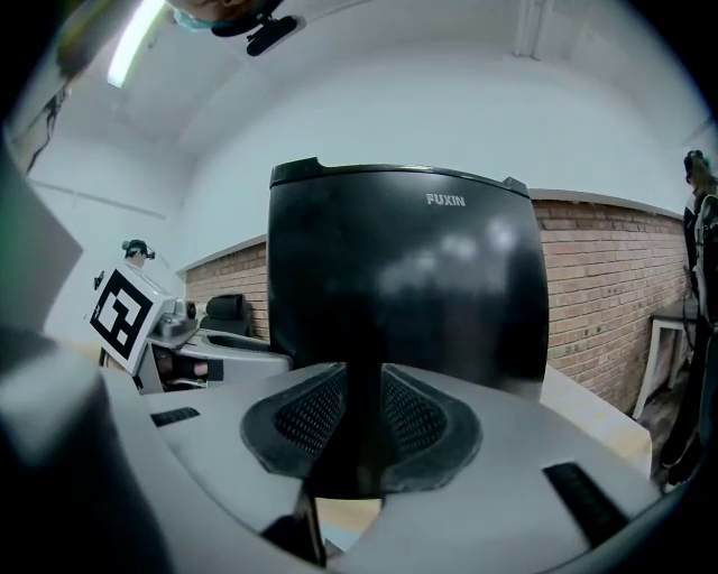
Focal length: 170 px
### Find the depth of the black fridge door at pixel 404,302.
5.9 in

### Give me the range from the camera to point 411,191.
6.1 in

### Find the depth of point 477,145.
20.9 in

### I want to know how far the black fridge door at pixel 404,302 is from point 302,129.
51.3 in

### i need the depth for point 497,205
6.3 in

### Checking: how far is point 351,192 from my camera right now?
6.1 in

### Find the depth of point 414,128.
24.6 in

